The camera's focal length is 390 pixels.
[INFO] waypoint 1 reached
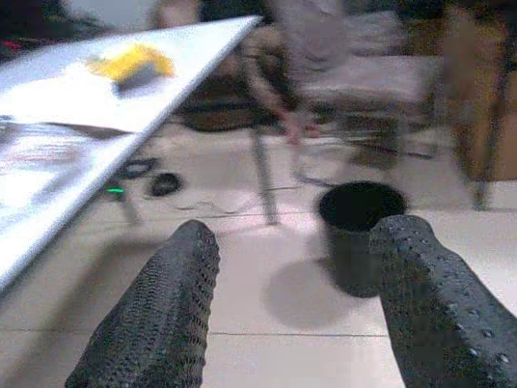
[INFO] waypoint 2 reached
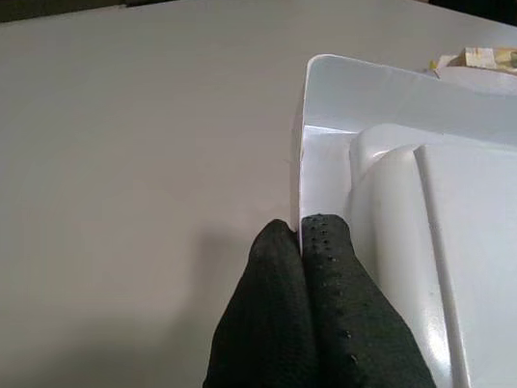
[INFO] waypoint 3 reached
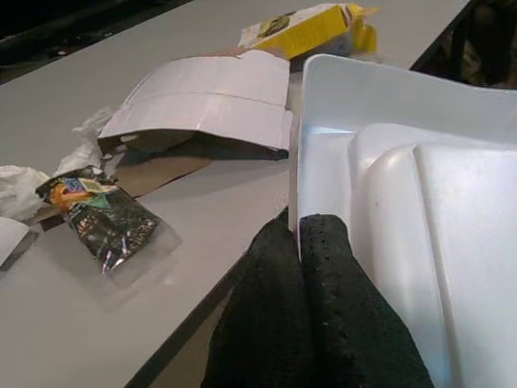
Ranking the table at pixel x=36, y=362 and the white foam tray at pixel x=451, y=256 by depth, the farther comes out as the table.
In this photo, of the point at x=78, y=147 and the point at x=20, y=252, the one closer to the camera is the point at x=20, y=252.
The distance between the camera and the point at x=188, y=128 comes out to thirteen inches.
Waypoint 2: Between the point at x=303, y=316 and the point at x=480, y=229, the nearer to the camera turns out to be the point at x=303, y=316.
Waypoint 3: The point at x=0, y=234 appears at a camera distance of twelve inches.
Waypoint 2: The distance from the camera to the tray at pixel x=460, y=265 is four inches.
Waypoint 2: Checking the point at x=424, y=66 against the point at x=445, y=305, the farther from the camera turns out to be the point at x=424, y=66.
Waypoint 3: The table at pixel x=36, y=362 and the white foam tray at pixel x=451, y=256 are nine inches apart.
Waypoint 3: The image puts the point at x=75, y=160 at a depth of fifteen inches.
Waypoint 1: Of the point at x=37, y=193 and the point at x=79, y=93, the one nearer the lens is the point at x=37, y=193.
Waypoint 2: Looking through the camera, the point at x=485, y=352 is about three inches away.
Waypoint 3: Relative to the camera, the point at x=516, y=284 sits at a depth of four inches.
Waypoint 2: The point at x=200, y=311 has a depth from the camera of eight inches.
